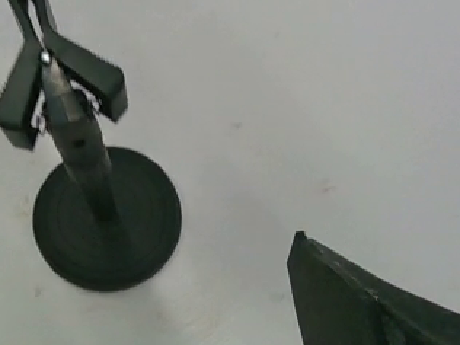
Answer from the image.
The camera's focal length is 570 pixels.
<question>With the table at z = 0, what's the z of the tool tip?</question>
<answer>I'd estimate 272 mm.</answer>
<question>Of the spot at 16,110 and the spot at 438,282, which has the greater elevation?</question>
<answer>The spot at 16,110 is higher.</answer>
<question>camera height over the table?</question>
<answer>It's 419 mm up.</answer>
